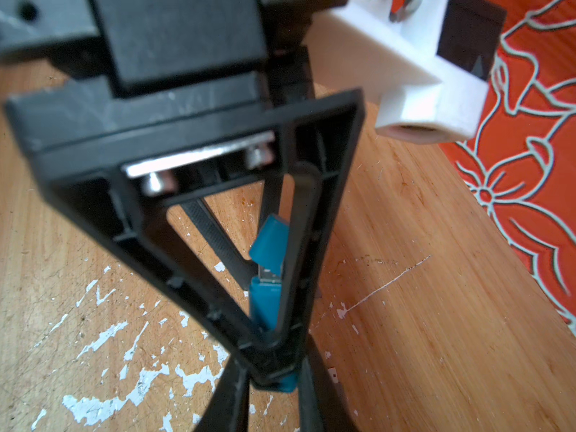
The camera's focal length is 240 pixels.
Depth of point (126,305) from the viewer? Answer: 212 millimetres, roughly.
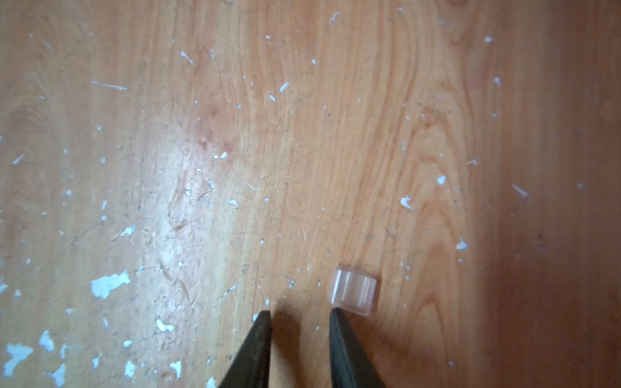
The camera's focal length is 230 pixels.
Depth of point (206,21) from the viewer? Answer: 117 millimetres, roughly.
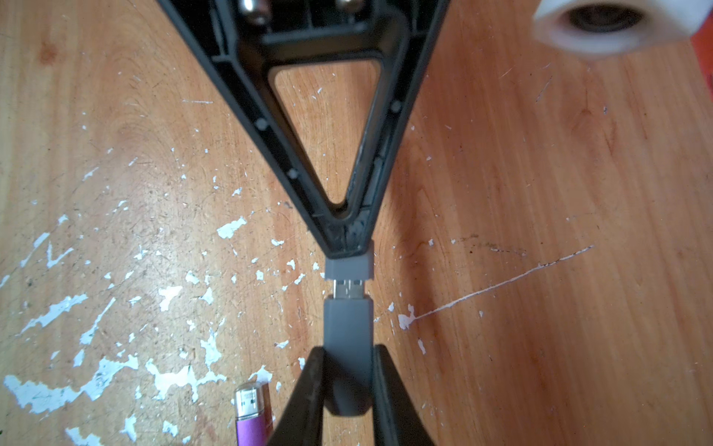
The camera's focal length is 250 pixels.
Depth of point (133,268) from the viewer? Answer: 168 millimetres, roughly.
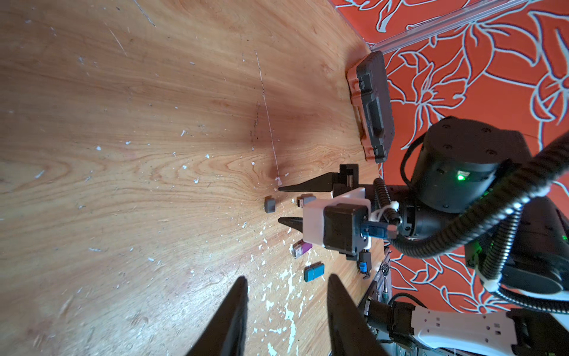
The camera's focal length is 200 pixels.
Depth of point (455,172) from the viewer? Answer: 173 millimetres, roughly.
